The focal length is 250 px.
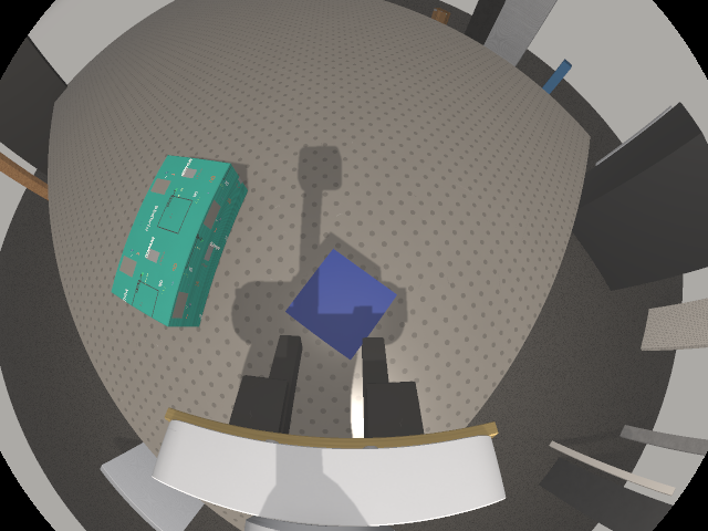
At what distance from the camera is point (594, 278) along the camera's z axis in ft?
4.193

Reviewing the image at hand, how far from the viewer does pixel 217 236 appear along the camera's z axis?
195 millimetres

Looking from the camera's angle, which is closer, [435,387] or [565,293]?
[435,387]

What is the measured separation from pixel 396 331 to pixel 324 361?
0.067 metres

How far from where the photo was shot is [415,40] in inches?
12.40

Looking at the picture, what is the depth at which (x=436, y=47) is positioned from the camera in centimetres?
31.5

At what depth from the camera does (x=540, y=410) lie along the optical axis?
1057mm

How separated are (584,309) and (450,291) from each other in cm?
187.7

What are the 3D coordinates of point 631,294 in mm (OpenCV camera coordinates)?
(2654, 281, 1291)

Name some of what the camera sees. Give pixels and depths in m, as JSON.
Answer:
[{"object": "cube", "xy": [341, 303], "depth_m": 0.158}, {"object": "box", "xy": [179, 239], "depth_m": 0.161}]

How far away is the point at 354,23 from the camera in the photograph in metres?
0.319

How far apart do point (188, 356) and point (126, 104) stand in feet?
1.585

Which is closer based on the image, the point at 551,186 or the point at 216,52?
the point at 551,186

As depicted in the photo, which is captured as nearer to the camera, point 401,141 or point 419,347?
point 419,347

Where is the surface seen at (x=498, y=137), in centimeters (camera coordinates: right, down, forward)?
(19.7, -17.4, 26.9)

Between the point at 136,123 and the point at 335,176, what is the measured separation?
1.192ft

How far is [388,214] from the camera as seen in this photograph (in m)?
0.231

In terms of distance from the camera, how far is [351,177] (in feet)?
0.777
